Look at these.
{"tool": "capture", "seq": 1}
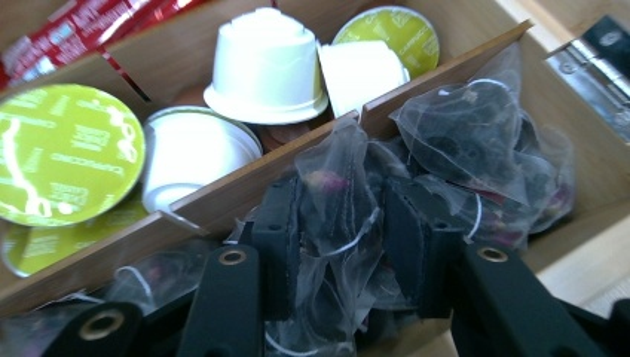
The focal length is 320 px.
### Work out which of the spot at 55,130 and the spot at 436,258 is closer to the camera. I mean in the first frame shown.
the spot at 436,258

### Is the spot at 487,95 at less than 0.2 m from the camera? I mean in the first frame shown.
yes

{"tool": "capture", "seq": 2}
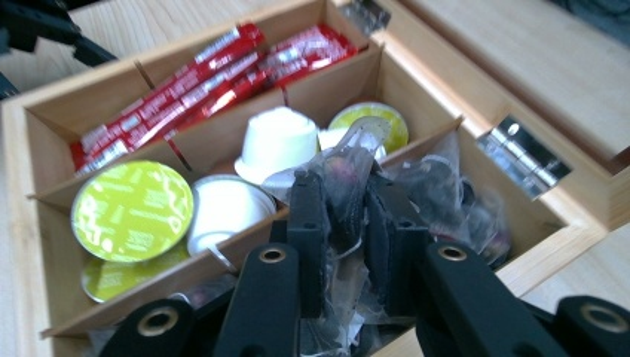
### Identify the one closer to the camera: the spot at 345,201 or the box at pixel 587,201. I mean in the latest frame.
the spot at 345,201

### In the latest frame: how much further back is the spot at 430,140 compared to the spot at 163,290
~0.021 m

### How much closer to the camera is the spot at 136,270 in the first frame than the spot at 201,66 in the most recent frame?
0.097 m

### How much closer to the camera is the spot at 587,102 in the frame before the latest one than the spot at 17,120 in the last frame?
0.075 m

